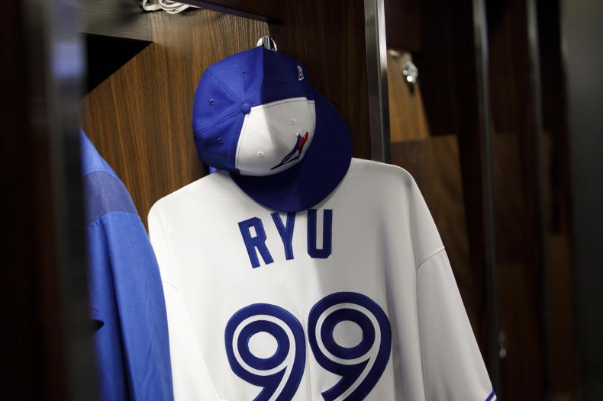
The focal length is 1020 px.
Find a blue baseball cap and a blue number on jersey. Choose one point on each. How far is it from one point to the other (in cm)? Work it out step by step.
Blue baseball cap: pixel (269, 129), depth: about 151.8 cm
Blue number on jersey: pixel (322, 346), depth: about 157.1 cm
Offset in the image plane: about 33.7 cm
Depth offset = 157.1 - 151.8 = 5.3 cm
Straight-line distance = sqrt(offset in the image plane^2 + depth offset^2) = sqrt(33.7^2 + 5.3^2) = 34.1 cm
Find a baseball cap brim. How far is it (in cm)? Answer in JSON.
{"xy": [309, 169], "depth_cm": 159.0}
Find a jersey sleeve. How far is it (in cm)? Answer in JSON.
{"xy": [448, 349], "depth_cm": 157.6}
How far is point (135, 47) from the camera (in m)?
1.672
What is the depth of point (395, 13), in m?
2.011
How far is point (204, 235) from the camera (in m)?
1.565
